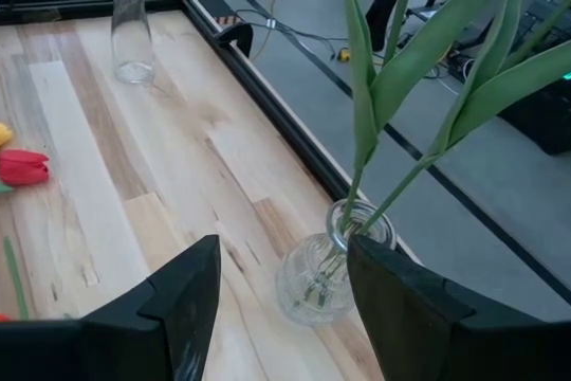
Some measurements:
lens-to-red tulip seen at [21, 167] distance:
340 mm.
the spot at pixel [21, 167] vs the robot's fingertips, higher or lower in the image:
Higher.
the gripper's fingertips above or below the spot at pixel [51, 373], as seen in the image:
Above.
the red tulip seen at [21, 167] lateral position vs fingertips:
Left: 244 mm.
